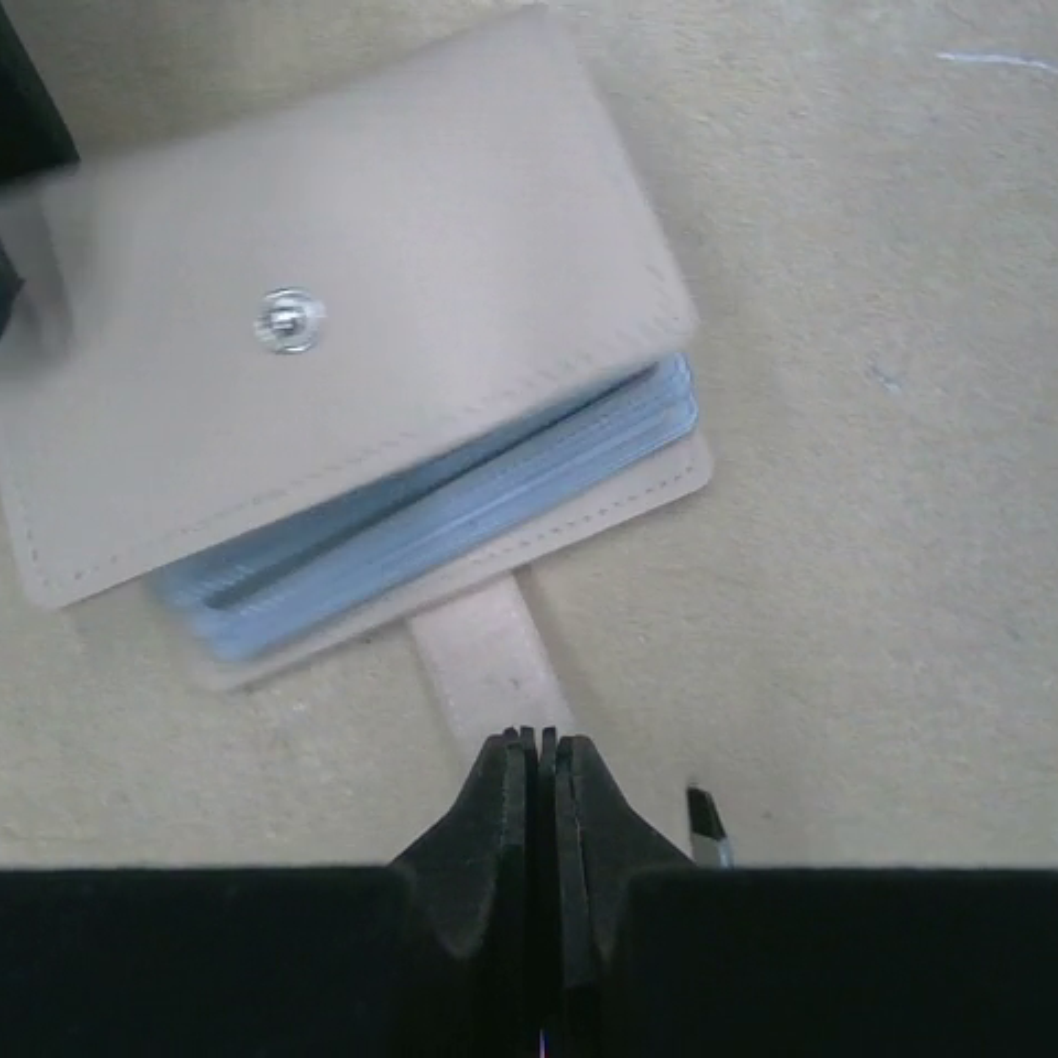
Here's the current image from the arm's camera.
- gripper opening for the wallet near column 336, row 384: 10 cm
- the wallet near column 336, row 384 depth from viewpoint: 14 cm
